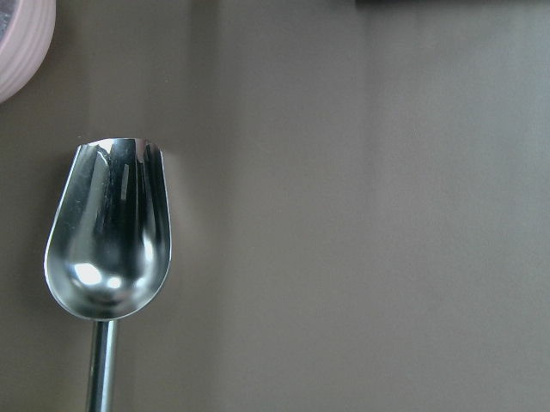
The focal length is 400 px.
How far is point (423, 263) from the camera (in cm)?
33.8
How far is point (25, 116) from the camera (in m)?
0.343
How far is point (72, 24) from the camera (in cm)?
34.1
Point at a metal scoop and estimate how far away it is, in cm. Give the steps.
Pixel: (106, 232)
Edges: (45, 275), (167, 275)
Apparent span = 167 - 45 = 122 px
Physical span: about 9.0 cm
Depth = focal length * physical span / apparent span = 400 * 9.0 / 122 = 29.5 cm
